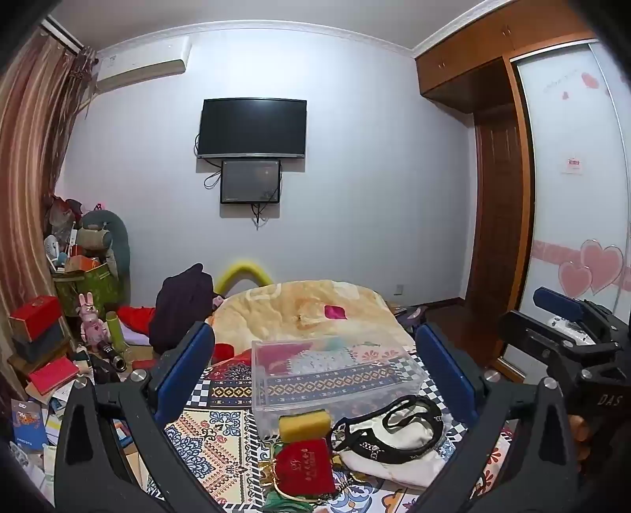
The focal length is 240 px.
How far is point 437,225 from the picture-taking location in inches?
78.83

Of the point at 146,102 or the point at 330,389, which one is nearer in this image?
the point at 330,389

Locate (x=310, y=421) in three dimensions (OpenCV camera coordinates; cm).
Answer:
(-0.7, 20.4, 24.7)

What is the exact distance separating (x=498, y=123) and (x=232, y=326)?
8.549ft

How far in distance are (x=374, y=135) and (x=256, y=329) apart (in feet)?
5.33

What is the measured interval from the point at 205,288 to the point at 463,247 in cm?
232.8

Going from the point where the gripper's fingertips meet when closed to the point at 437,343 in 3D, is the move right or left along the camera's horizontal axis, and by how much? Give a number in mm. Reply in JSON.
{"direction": "right", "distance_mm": 50}

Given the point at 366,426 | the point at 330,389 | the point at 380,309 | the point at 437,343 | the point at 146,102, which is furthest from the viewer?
the point at 146,102

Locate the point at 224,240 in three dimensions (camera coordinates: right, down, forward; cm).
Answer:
(-62.3, -9.9, 158.3)

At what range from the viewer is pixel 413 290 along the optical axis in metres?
2.07

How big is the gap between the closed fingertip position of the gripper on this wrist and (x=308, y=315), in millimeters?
766

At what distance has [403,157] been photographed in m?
1.79

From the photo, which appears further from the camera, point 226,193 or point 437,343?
point 226,193

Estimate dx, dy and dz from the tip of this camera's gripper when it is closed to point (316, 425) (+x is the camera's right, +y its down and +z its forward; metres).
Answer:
(0.001, 0.174, 0.114)

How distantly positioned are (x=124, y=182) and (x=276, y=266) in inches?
52.34

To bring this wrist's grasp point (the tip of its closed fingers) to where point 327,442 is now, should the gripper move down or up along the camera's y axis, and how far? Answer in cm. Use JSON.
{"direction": "down", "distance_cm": 19.7}

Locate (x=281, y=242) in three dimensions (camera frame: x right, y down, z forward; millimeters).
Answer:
(-238, -85, 1687)

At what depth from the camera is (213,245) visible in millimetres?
1568

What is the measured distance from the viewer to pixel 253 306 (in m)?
0.90

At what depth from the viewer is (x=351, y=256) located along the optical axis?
1.84 metres

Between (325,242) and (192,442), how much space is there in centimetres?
159.3

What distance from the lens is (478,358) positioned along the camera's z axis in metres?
1.34

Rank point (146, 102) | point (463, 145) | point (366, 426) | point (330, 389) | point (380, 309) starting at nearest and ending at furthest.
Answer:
point (366, 426) < point (330, 389) < point (380, 309) < point (146, 102) < point (463, 145)

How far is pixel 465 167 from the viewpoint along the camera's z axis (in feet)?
6.49

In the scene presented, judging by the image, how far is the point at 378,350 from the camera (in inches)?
18.71

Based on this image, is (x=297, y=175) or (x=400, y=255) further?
(x=400, y=255)

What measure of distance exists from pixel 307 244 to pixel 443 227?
1290 mm
